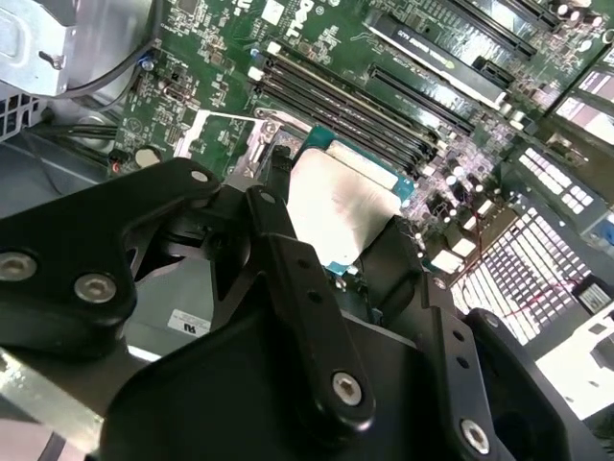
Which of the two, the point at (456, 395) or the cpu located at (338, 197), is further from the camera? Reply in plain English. Comparing the point at (456, 395) with the cpu located at (338, 197), the object at greater depth is the cpu located at (338, 197).
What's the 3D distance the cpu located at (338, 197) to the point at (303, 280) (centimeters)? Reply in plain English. The cpu located at (338, 197) and the point at (303, 280) are 6.7 centimeters apart.
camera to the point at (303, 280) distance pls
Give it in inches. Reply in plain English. In this image, the depth of the point at (303, 280) is roughly 3.2 inches.
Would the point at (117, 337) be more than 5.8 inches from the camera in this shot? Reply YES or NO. NO
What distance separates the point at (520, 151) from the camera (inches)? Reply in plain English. In camera coordinates, the point at (520, 151) has a depth of 11.6 inches.
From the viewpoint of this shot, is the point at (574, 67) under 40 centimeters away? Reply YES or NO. YES
